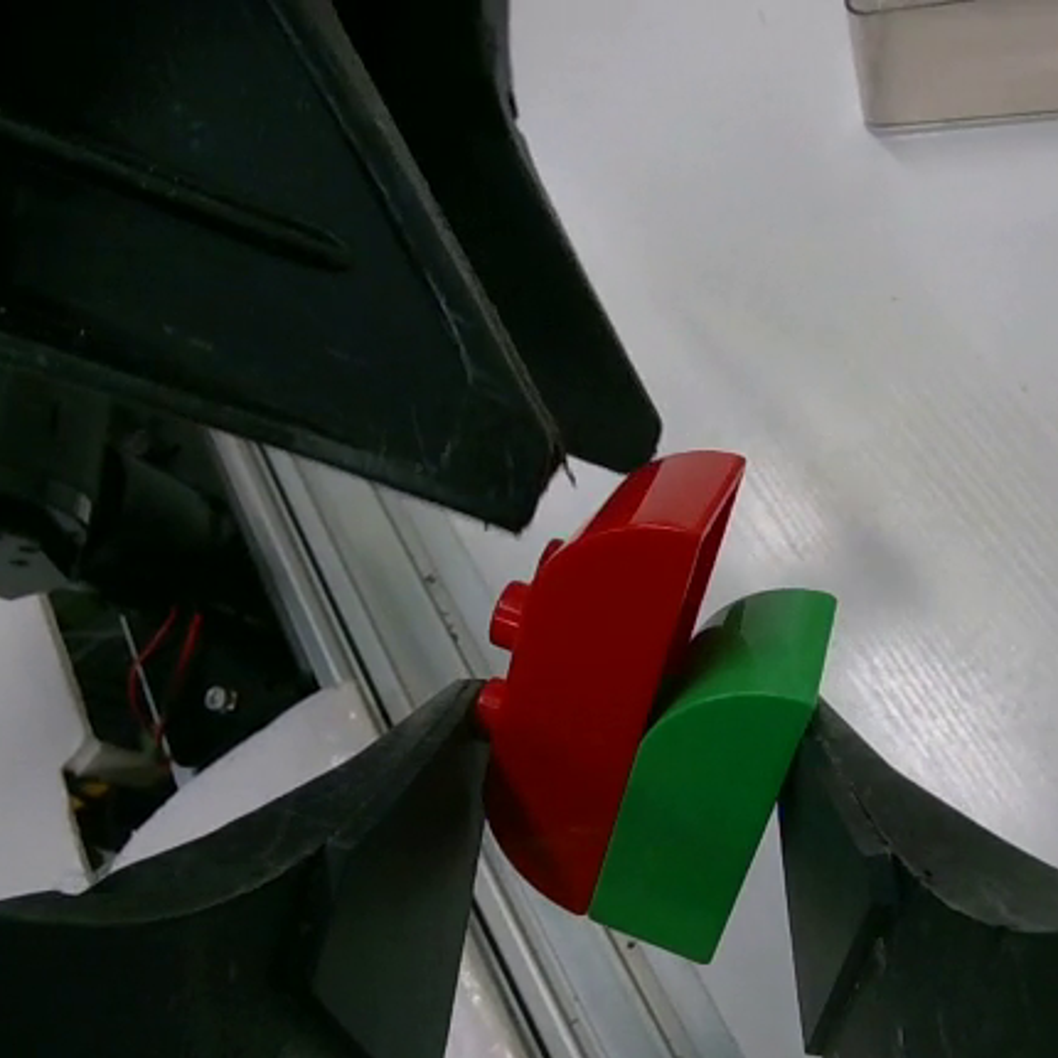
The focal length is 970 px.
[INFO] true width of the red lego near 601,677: 2.4 centimetres
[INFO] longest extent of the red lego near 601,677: 5.9 centimetres
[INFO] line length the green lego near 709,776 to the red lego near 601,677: 1.9 centimetres
